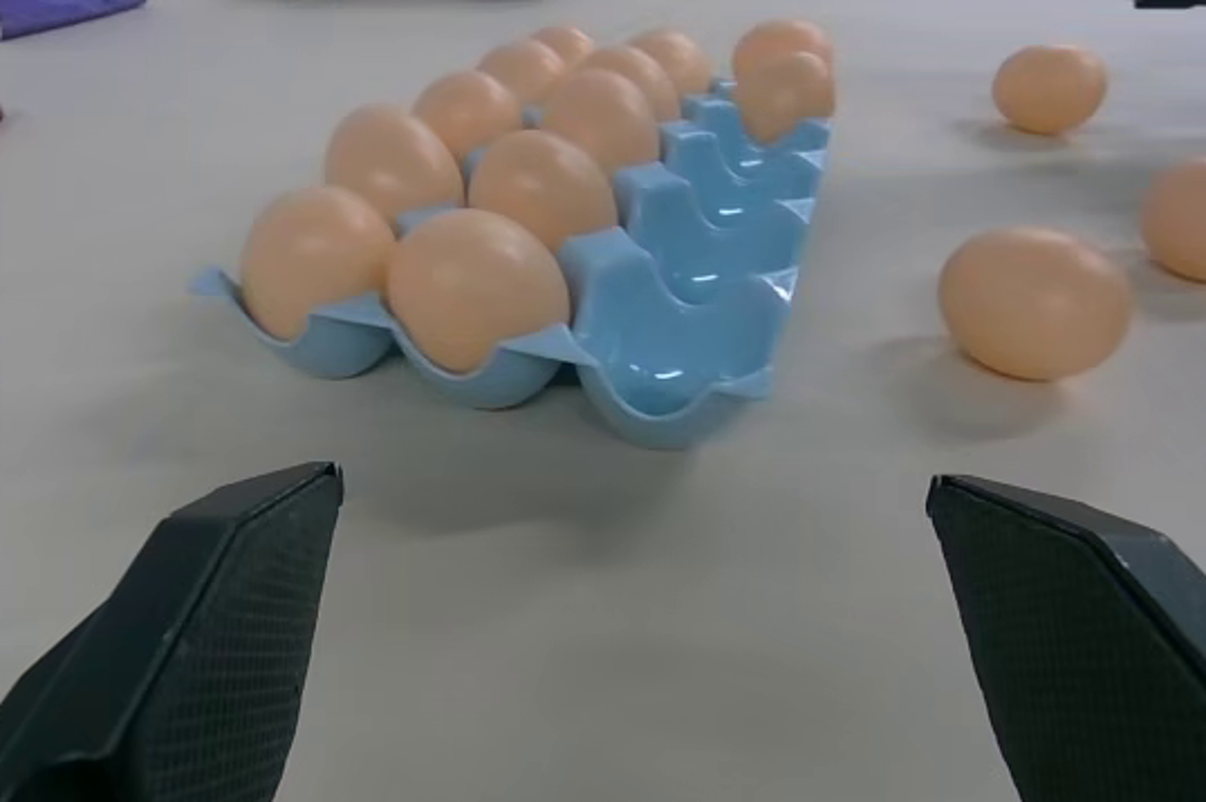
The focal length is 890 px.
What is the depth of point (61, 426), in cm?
20.8
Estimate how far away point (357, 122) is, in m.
0.249
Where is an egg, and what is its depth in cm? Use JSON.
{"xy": [474, 283], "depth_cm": 19.6}
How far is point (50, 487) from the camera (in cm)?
18.9
